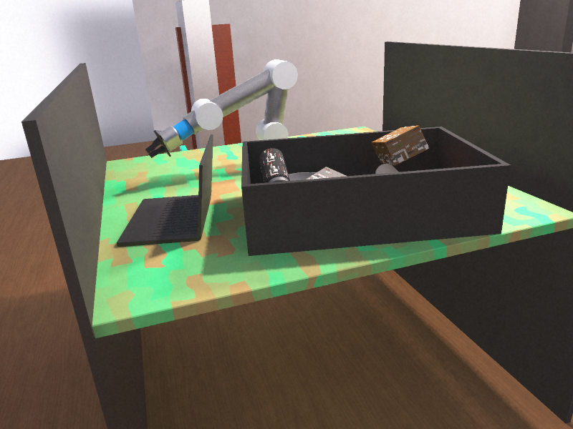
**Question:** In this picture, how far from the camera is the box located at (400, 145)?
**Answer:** 1.18 metres

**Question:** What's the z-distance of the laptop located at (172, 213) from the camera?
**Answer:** 1.31 metres

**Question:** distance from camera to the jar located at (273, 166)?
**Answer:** 1.20 metres

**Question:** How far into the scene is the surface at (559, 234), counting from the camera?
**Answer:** 1.38 metres

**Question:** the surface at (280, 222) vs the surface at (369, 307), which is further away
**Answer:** The surface at (369, 307)

